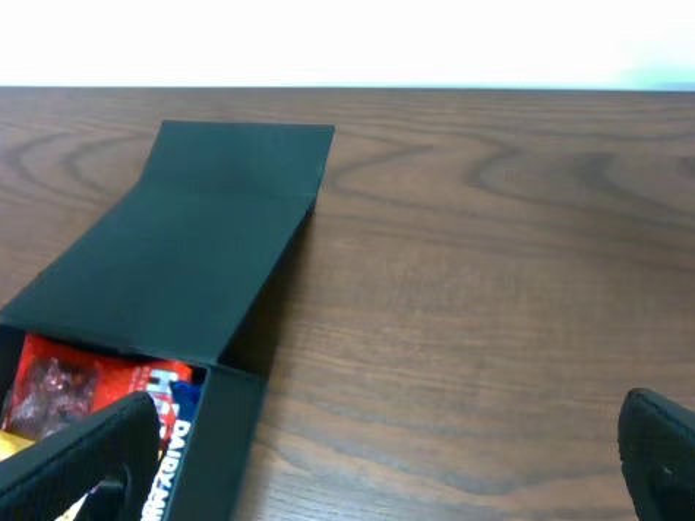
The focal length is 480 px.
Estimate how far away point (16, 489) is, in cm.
6.4
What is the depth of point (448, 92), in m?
0.45
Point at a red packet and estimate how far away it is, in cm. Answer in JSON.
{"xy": [72, 381], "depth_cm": 35.8}
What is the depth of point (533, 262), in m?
0.37
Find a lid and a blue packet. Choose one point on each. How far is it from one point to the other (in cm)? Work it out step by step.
Lid: at (147, 291), depth ≈ 36.6 cm
Blue packet: at (186, 391), depth ≈ 33.0 cm
Gap in the image plane ≈ 8.1 cm
Depth gap = 36.6 − 33.0 = 3.6 cm
Distance = √(gap in the image plane² + depth gap²) = √(8.1² + 3.6²) = 8.9 cm
